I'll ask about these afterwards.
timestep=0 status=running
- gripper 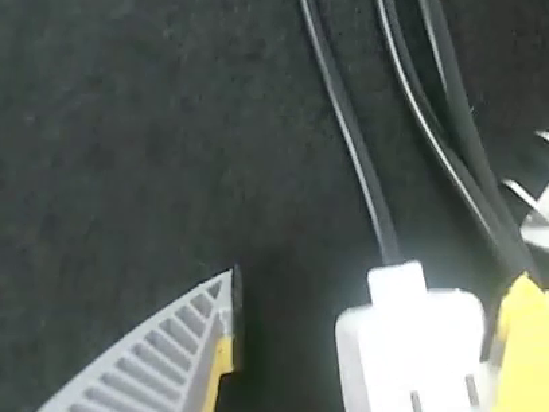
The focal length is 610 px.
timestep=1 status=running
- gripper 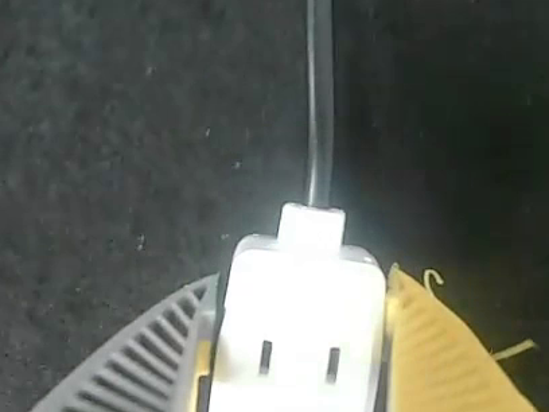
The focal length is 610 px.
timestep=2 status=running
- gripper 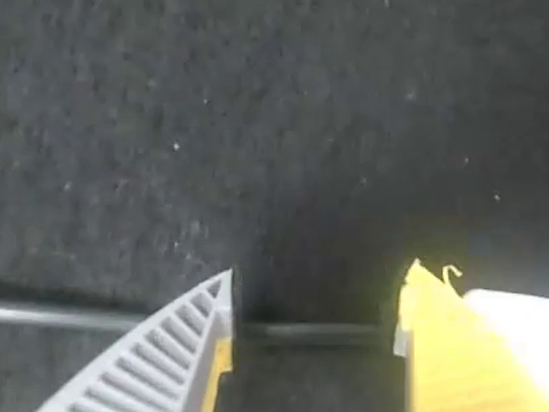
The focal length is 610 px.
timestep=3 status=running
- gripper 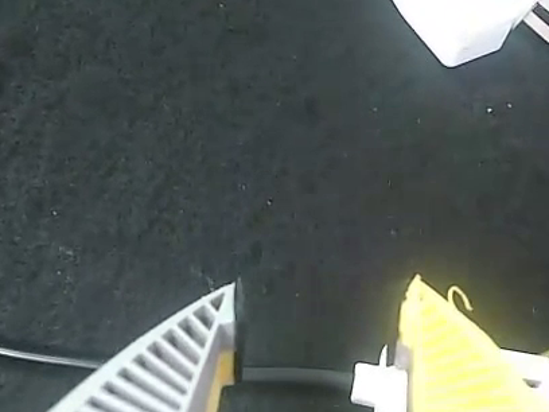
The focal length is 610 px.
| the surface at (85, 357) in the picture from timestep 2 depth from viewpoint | 0.132 metres |
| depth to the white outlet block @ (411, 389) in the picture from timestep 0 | 0.102 metres |
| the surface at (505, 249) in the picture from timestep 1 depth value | 0.153 metres |
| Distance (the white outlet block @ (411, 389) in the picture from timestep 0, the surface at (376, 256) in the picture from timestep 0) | 0.031 metres |
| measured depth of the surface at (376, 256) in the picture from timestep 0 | 0.125 metres |
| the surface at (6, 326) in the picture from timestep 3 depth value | 0.183 metres |
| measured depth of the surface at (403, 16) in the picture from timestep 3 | 0.252 metres |
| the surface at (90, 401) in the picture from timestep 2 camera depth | 0.091 metres |
